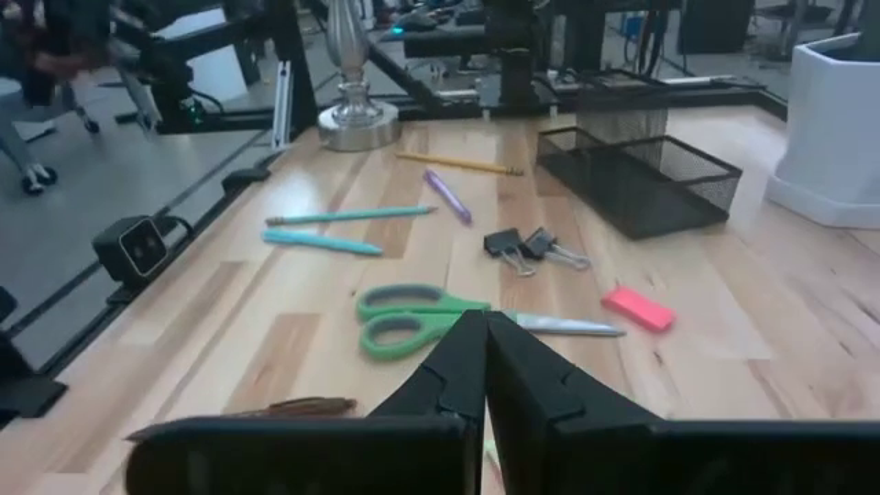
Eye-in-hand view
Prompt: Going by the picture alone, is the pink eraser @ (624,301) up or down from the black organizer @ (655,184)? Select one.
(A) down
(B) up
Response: (A)

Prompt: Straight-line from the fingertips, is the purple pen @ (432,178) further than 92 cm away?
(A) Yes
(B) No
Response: (B)

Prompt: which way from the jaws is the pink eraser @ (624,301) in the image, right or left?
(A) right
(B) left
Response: (A)

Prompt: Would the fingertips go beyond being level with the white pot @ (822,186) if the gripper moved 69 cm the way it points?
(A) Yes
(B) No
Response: (A)

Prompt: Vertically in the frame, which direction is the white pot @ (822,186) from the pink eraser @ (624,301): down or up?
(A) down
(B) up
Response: (B)

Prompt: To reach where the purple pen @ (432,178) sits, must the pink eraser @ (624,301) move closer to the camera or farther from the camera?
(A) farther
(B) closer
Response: (A)

